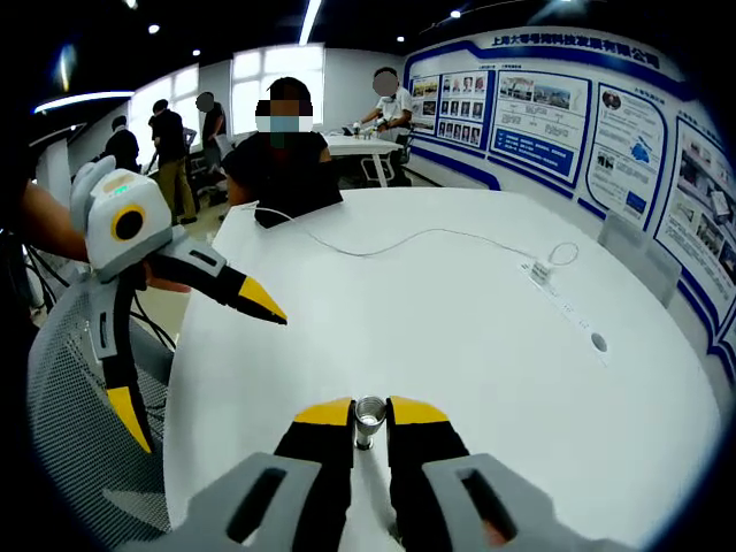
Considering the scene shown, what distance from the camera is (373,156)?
1.947 meters

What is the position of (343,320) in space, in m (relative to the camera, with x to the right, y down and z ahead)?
(-0.035, 0.042, 0.294)

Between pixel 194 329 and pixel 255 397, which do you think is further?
pixel 194 329

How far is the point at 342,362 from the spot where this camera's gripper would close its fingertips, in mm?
127

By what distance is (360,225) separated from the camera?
501mm

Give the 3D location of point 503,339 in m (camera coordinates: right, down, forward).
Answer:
(0.167, 0.069, 0.273)

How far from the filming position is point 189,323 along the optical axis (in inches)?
10.47

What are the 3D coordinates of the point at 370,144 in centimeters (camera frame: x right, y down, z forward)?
(-1.2, -124.5, 188.6)

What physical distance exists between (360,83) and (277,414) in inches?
192.33

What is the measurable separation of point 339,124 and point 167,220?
15.141ft

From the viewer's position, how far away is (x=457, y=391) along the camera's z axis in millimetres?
220

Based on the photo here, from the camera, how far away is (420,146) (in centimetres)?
366.0

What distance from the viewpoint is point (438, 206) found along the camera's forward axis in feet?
2.059

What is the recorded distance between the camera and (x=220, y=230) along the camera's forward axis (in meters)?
0.489

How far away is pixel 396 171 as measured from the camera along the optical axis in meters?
2.423

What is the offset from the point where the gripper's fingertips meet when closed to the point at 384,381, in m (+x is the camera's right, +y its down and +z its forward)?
(0.008, 0.034, 0.105)

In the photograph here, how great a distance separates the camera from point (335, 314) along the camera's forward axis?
0.984 feet

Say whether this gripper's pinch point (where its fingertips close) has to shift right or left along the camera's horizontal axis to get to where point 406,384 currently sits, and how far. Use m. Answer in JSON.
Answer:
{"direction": "right", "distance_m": 0.030}

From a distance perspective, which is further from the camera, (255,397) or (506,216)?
(506,216)

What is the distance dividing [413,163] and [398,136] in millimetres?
2020

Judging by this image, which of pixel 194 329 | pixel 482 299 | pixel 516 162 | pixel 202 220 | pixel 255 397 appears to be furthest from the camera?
pixel 202 220

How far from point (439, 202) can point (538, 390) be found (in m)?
0.568

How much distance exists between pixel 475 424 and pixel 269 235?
1.562 feet

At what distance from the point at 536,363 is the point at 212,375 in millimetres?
382

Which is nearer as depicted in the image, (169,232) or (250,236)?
(169,232)

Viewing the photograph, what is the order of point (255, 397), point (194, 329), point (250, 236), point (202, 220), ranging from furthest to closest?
point (202, 220)
point (250, 236)
point (194, 329)
point (255, 397)

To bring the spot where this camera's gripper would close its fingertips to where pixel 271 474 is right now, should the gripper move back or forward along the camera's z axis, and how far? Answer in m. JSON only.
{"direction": "back", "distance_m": 0.078}
